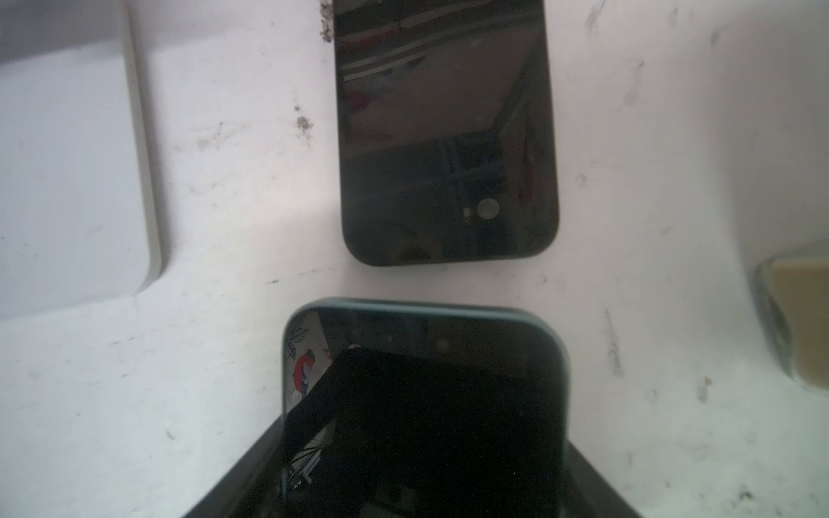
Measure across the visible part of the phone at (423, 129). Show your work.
Actual size ~ 7.2 cm
Edge pixels: (339, 133), (552, 123)
Size in the image = sqrt((552 - 339)**2 + (133 - 123)**2) = 213 px
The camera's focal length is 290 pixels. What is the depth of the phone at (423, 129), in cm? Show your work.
Depth = focal length * actual size / size in the image = 290 * 7.2 / 213 = 9.8 cm
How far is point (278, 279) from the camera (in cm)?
10.1
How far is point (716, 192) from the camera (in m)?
0.10
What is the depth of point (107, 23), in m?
0.10
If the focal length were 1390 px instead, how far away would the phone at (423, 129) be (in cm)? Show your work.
Depth = focal length * actual size / size in the image = 1390 * 7.2 / 213 = 47.0 cm
